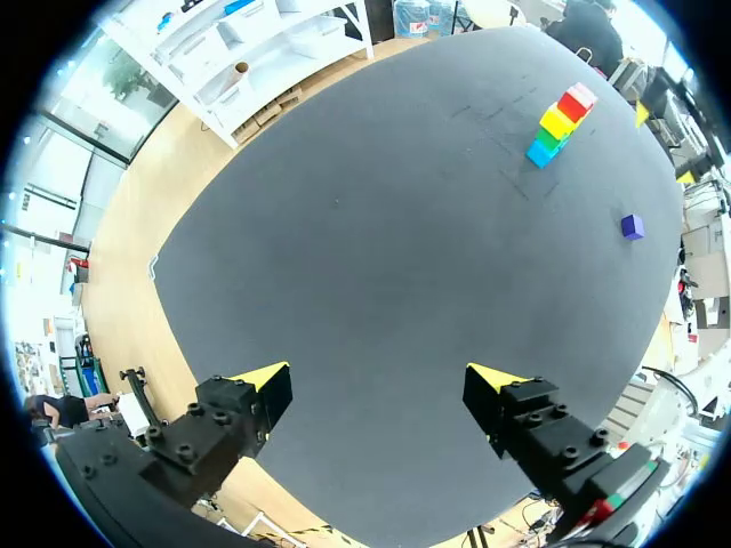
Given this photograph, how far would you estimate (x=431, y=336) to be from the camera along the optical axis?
0.237m

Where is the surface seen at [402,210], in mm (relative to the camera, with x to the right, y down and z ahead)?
(29, -75, 254)

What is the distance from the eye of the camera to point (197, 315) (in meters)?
0.272

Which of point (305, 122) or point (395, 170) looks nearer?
point (395, 170)

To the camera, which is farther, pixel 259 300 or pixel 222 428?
pixel 259 300

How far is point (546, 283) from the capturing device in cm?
22.7

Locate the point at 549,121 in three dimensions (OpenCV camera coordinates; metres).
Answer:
(0.194, -0.177, 0.172)

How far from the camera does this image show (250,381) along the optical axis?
80 mm

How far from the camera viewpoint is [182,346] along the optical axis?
271mm

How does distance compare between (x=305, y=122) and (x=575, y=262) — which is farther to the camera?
(x=305, y=122)

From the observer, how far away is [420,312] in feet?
0.790

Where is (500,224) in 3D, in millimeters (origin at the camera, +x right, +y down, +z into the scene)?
(140, -62, 240)

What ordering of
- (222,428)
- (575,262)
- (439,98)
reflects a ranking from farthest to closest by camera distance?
(439,98), (575,262), (222,428)

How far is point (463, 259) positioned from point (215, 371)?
1.140 feet

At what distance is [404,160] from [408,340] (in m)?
0.205

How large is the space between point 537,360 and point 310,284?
273 millimetres

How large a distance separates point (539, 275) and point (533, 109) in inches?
11.05

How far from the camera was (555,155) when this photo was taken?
0.240m

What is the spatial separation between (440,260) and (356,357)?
0.439 ft

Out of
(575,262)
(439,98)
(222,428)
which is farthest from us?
(439,98)

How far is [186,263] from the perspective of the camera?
0.284 meters

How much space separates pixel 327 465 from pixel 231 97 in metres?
1.572

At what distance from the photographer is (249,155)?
0.947 ft
